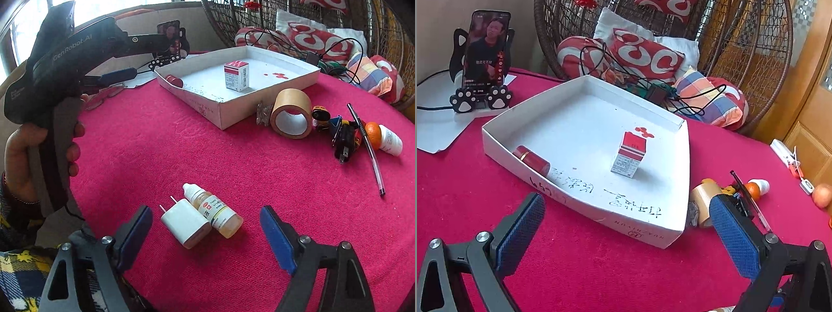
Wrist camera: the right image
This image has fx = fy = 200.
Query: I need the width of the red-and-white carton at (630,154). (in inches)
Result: 1.3 in
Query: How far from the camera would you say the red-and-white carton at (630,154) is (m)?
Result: 0.249 m
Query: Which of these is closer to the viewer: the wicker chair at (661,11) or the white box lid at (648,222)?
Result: The white box lid
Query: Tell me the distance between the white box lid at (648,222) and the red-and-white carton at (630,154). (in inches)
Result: 3.9 in
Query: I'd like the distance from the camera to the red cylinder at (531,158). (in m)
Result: 0.193 m
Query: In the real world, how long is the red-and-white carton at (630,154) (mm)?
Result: 57 mm
